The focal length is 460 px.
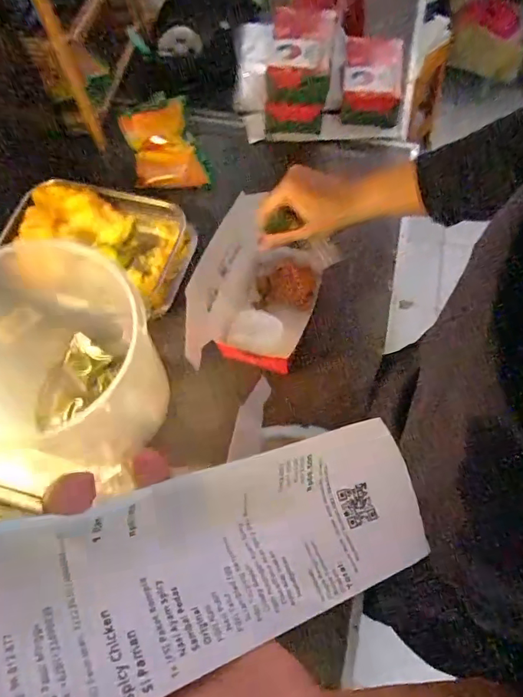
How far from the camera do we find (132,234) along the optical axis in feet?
2.64

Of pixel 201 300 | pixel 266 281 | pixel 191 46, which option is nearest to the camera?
pixel 201 300

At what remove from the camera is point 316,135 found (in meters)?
0.89

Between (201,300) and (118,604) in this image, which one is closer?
(118,604)

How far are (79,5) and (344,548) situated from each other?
3.196 ft

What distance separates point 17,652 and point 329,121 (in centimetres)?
92.5

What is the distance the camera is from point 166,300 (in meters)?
0.73

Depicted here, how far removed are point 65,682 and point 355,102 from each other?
3.148 feet

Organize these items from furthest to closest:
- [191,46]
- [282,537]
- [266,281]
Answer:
[191,46], [266,281], [282,537]

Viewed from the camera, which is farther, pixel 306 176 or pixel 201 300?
pixel 201 300

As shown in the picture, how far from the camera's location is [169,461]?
664mm

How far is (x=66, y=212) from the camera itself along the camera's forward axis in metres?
0.77

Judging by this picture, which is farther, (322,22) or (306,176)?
(322,22)

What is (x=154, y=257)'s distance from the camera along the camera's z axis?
2.611 feet

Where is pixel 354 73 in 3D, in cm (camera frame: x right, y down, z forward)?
(17.6, -51.3, 88.0)

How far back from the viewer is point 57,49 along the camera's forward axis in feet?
2.42

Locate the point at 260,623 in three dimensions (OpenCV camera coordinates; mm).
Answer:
(0, 108, 176)

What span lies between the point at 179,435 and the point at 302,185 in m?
0.38

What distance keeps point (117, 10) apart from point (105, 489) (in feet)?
2.72

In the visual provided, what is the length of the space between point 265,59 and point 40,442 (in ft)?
2.85

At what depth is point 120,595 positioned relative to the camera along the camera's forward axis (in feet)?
0.55

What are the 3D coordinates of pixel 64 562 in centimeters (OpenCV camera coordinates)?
(-7.1, 7.8, 16.8)

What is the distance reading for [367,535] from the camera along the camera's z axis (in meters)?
0.23
